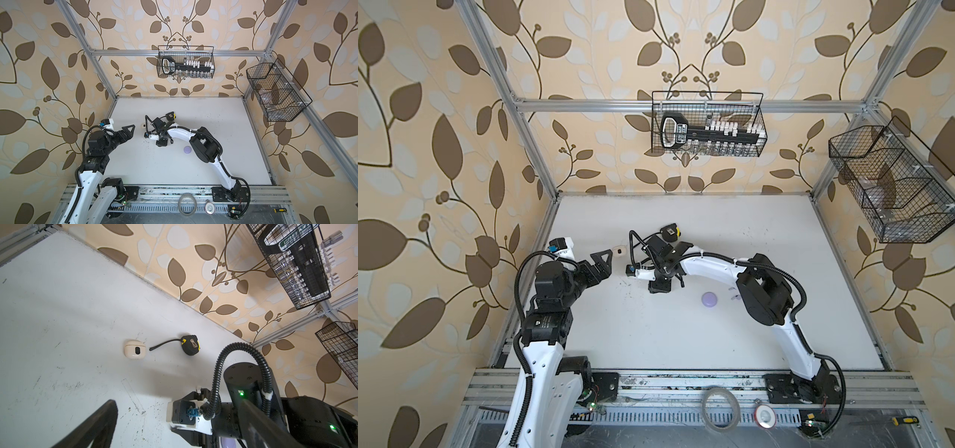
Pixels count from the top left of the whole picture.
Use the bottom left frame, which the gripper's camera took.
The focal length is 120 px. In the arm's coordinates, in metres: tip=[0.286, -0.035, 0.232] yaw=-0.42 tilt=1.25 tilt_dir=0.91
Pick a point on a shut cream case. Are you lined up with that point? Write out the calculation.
Shut cream case: pixel (134, 350)
Going straight down, the gripper lands at: (107, 434)
Gap right in the picture ≈ 0.003 m
Gap up in the picture ≈ 0.158 m
Picture right, in the arm's axes = (cos(yaw), sin(yaw)) = (cos(-0.42), sin(-0.42)) = (0.913, -0.408)
Picture up, in the arm's axes = (-sin(yaw), cos(yaw)) = (0.408, 0.913)
Move = gap right * picture right + gap up * picture up = 0.003 * (0.913, -0.408) + 0.158 * (0.408, 0.913) = (0.067, 0.143) m
Target = tip + move = (0.286, -0.035) + (0.067, 0.143) = (0.353, 0.108) m
Length of the move = sqrt(0.067^2 + 0.143^2) = 0.158 m
Lined up (within 0.02 m)? 0.158 >= 0.02, so no
